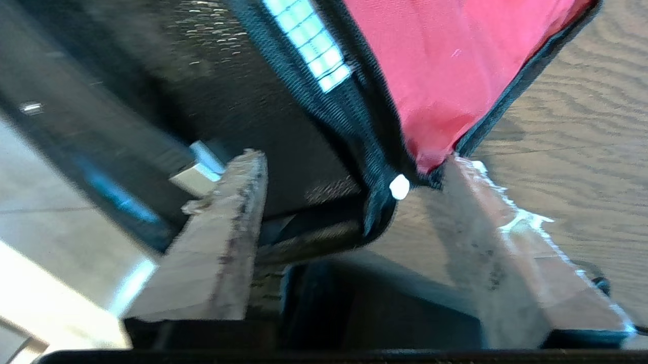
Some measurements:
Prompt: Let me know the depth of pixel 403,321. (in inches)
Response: Roughly 15.9 inches.

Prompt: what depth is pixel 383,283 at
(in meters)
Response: Its depth is about 0.453 meters.

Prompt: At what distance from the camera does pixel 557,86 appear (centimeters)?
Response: The depth is 22.8 centimeters.

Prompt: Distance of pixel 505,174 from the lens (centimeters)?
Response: 28.5 centimeters, roughly.

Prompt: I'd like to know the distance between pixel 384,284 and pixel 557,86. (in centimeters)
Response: Approximately 31.6 centimeters.

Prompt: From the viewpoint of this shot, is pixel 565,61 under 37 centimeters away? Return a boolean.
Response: True

